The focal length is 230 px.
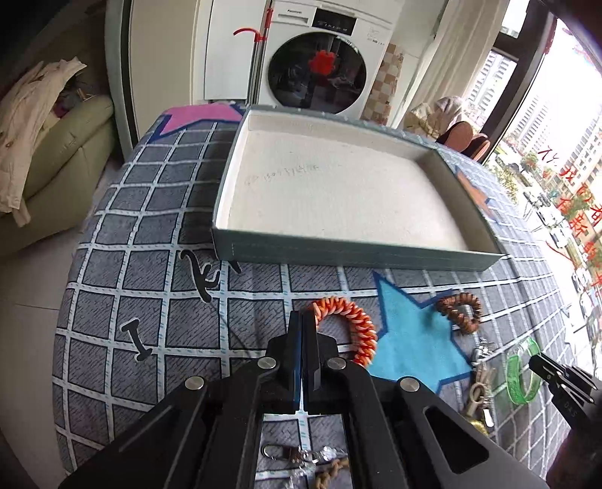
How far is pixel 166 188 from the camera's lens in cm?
19.1

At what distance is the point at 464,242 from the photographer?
9.27 inches

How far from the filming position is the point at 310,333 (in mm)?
93

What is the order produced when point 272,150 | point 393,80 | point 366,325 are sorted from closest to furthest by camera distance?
1. point 366,325
2. point 272,150
3. point 393,80

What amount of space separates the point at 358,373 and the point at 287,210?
15.4 centimetres

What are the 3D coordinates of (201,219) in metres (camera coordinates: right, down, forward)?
(-0.084, -0.031, 0.177)

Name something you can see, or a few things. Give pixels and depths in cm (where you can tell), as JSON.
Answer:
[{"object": "orange coil bracelet", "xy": [361, 331]}, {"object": "metal clasp", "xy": [297, 453], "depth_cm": 9.8}, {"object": "sofa", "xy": [57, 158]}, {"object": "bangle", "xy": [521, 376]}, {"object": "grey-green tray", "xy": [339, 256], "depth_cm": 16.3}]

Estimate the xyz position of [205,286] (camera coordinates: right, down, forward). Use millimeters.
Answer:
(-66, 19, 145)

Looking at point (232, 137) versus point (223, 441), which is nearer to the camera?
point (223, 441)

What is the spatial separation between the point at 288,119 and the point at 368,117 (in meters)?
1.18

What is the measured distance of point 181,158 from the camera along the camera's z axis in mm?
219

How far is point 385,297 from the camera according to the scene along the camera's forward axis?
17.1cm

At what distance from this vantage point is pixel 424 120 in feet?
2.56

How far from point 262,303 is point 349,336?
62 mm

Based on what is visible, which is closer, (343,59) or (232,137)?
(232,137)

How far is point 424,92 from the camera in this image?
0.85m

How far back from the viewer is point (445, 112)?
0.72m

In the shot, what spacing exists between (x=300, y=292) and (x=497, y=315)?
0.738 ft
